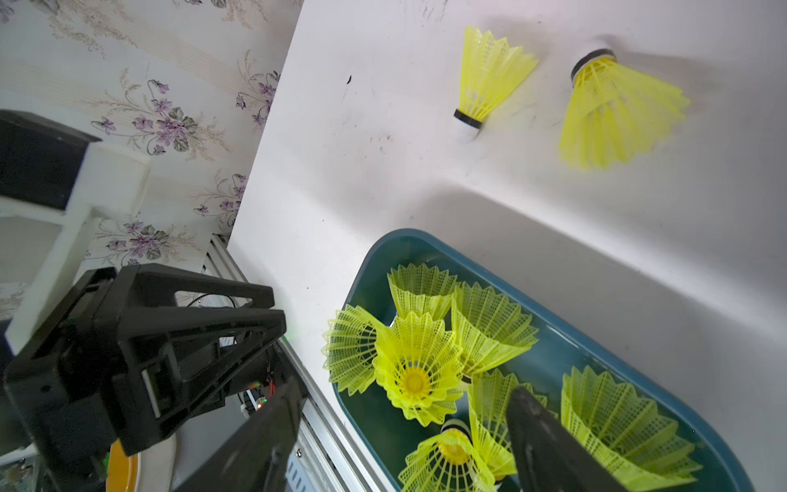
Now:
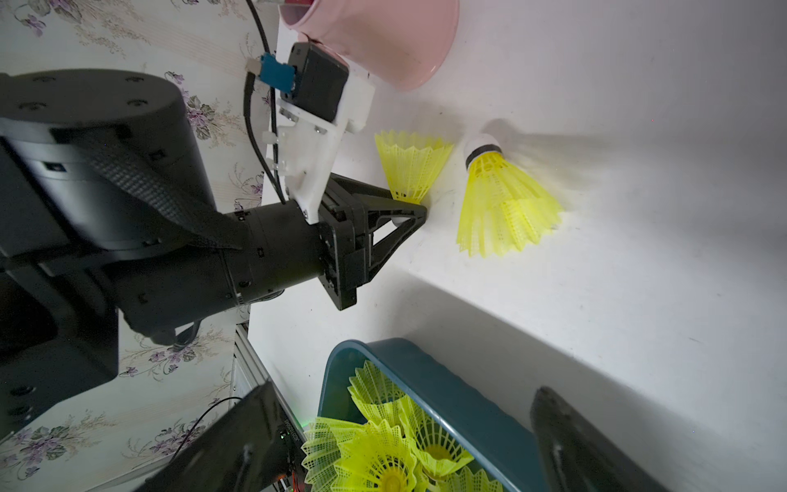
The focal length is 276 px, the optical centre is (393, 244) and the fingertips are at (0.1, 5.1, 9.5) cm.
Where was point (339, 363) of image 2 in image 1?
[387, 252]
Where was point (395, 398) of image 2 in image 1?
[444, 294]
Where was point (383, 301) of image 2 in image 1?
[421, 214]
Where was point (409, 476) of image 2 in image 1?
[436, 373]
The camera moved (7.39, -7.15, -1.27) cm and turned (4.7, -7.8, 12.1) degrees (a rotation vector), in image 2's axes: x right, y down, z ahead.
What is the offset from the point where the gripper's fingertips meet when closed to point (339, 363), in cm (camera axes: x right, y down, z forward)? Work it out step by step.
Same point in image 1: (387, 252)
Lens distortion: small, but non-square pixels can throw off triangulation
Depth by eye: about 25.5 cm
Right of the camera: about -5.0 cm
Down from the camera: about 10.2 cm
From the fingertips = (right, down, depth) - fingertips = (-5.0, 10.2, 25.5) - (0.1, 5.1, 9.5) = (-5.1, 5.1, 16.0) cm
Between the fingers? no
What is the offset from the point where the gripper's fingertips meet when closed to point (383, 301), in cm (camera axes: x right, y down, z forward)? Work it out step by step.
Same point in image 1: (421, 214)
Lens distortion: small, but non-square pixels can throw off triangulation
Depth by eye: about 28.9 cm
Right of the camera: about -1.1 cm
Down from the camera: about 5.5 cm
From the fingertips = (right, down, depth) - fingertips = (-1.1, 5.5, 28.9) - (0.1, 5.1, 9.5) = (-1.2, 0.4, 19.4) cm
Between the fingers? no
